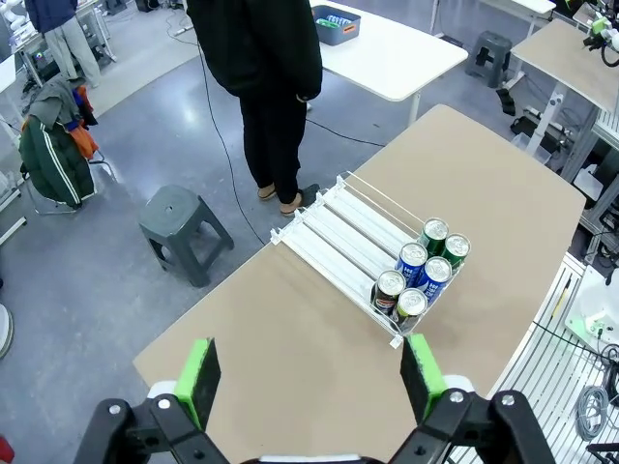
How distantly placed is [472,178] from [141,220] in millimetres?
1359

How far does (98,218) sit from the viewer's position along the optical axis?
201.6 cm

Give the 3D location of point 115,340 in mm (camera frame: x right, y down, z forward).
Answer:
(-1027, 563, 1572)

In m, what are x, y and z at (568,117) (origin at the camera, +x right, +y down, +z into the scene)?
(2.339, -1.057, 2.411)

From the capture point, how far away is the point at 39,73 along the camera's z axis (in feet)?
9.624

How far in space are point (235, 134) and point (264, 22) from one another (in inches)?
60.18

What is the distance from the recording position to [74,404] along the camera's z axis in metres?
1.359

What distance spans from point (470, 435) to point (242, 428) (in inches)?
24.43

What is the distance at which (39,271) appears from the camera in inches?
71.05

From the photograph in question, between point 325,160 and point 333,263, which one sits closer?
point 333,263

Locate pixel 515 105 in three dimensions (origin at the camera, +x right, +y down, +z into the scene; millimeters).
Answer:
(1707, -1070, 2418)

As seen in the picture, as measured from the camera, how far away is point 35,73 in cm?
276.3

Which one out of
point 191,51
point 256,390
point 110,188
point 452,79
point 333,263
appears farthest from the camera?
point 191,51

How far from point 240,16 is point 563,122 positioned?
9.375 feet

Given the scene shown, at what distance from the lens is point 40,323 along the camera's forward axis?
1606mm

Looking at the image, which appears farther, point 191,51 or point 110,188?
point 191,51

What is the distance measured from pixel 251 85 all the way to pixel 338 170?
1.111m

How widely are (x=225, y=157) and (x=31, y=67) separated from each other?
118.16 inches

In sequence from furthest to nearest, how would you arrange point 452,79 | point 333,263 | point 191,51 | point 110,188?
point 191,51
point 452,79
point 110,188
point 333,263

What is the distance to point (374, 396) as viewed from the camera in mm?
619

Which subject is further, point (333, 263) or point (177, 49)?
point (177, 49)

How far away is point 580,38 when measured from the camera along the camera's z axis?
1535 mm

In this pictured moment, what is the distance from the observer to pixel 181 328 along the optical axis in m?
0.712
